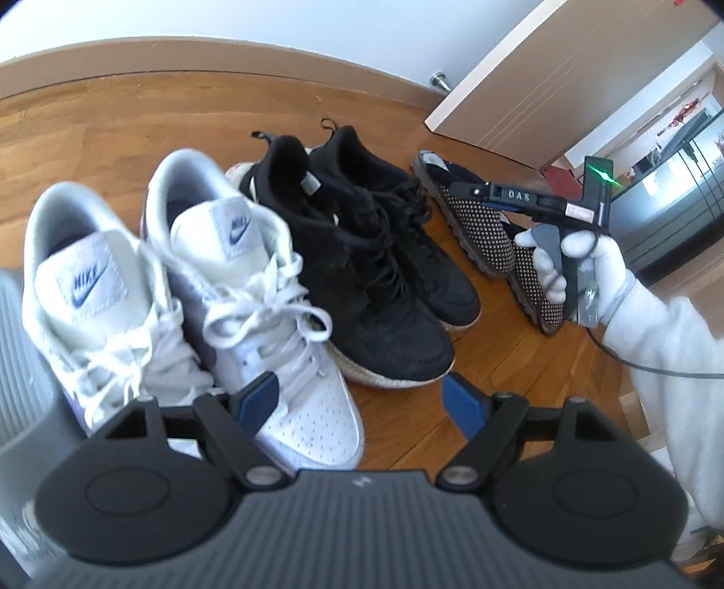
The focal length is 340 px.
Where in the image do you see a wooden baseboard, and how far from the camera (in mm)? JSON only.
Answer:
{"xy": [226, 59], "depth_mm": 368}

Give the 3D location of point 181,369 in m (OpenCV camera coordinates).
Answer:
(-0.089, 0.033, 0.149)

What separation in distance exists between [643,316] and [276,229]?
0.38 metres

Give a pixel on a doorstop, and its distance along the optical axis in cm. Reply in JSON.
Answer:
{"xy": [438, 82], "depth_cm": 62.4}

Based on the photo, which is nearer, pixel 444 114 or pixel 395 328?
pixel 395 328

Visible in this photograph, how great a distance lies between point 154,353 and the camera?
5.33 inches

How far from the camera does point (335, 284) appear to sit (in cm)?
25.5

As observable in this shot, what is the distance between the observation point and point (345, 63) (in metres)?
0.49

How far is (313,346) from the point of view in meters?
0.22

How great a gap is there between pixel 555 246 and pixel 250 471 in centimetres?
36.9

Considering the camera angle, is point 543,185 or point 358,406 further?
point 543,185

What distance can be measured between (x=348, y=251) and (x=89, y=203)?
18.1cm

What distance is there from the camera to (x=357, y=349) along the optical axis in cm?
26.3

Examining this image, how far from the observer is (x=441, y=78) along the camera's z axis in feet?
2.03

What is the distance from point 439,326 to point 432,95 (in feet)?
2.01

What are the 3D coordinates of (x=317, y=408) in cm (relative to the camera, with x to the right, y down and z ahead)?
(-2.9, 6.9, 21.3)

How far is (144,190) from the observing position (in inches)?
9.99

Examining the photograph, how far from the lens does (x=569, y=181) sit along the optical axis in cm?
150.1

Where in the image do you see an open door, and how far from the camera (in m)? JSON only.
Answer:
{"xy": [543, 91], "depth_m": 0.610}

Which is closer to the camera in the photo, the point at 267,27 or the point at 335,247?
the point at 335,247
